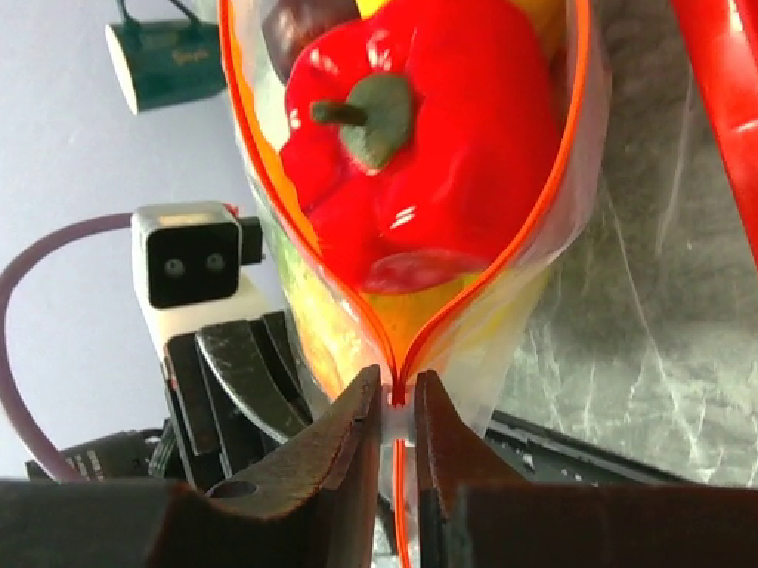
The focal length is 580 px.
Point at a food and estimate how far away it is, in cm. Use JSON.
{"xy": [418, 151], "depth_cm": 15.1}
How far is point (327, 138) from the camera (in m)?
0.160
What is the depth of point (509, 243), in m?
0.152
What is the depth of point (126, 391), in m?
0.715
